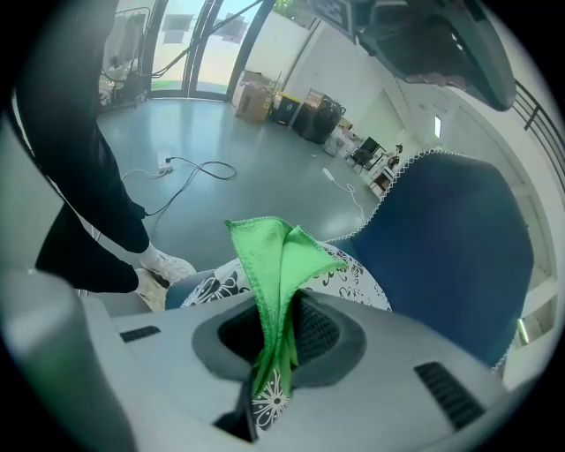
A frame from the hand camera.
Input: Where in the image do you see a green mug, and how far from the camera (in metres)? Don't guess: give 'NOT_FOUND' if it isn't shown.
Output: NOT_FOUND
Input: Camera-wise, the point at (361, 136) or the point at (342, 225), which is closer?
Output: The point at (342, 225).
Input: Give a pixel on a white shoe, and its distance along the optical axis in metres. Don't guess: give 'NOT_FOUND' if it isn't shown.
Output: (162, 264), 0.36 meters
